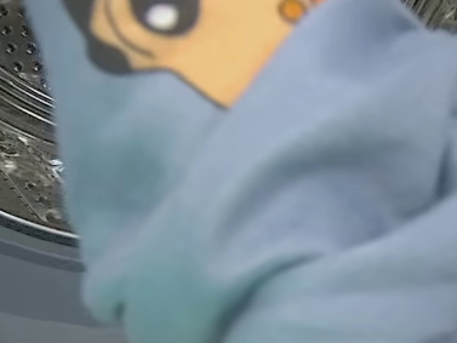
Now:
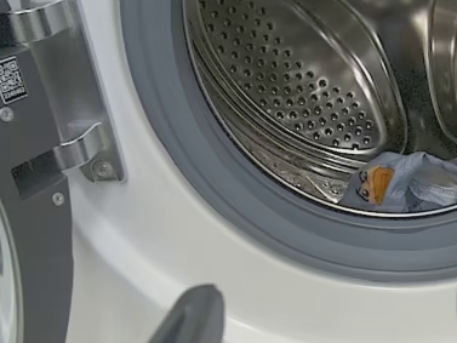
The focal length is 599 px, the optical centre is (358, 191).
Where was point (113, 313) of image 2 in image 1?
out of view
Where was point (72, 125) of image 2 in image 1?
out of view
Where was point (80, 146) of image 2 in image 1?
out of view
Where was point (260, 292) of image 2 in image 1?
out of view
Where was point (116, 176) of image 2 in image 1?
out of view
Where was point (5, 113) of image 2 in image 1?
out of view
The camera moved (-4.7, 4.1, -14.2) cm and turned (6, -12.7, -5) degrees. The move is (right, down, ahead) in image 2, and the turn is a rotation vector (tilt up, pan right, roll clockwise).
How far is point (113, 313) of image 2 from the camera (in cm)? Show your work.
Same point in image 1: out of view, so can't triangulate
Estimated depth ≈ 40.6 cm
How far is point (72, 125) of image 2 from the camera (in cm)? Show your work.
Same point in image 1: out of view, so can't triangulate
Estimated depth ≈ 34.1 cm
